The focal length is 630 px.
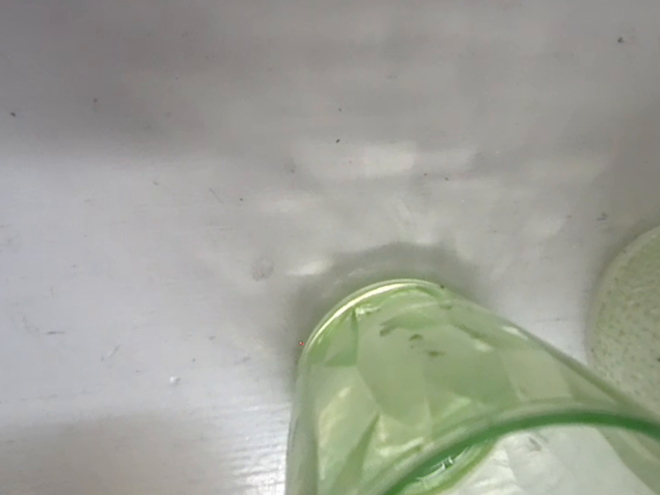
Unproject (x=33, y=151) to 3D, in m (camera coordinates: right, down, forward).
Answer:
(-0.066, -0.020, 0.136)

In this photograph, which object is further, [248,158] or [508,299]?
[508,299]

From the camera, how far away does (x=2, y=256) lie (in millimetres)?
140

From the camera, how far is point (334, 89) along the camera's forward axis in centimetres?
14.4

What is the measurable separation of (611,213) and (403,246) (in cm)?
5.4

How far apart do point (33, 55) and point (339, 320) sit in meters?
0.090

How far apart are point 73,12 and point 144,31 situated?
0.015 m

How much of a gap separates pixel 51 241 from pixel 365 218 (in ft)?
0.240

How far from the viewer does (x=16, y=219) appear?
139 mm

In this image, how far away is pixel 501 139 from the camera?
154 mm

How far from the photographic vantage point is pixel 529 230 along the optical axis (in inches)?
6.37

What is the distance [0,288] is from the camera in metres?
0.142

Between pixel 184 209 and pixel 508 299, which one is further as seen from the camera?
pixel 508 299

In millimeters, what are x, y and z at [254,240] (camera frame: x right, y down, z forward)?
(-19, -2, 150)

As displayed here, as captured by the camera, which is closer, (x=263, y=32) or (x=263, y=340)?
(x=263, y=32)

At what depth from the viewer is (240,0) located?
0.135 m

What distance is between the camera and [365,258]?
15.7 centimetres
